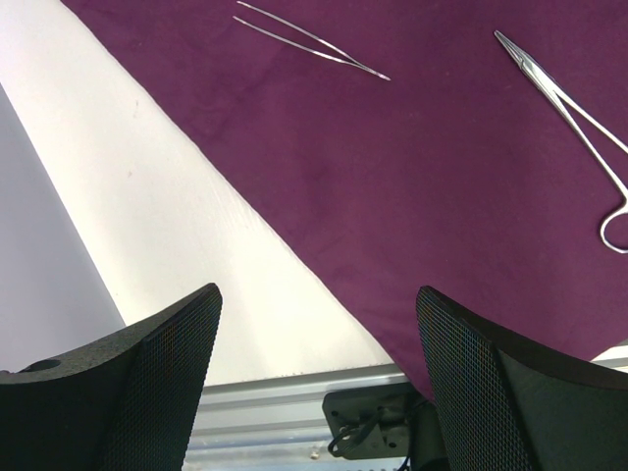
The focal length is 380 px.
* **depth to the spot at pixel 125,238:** 12.4 inches.
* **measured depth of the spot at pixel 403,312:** 11.3 inches.
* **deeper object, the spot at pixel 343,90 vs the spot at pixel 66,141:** The spot at pixel 66,141.
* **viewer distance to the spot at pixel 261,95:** 9.8 inches.
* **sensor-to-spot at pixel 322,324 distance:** 12.1 inches.
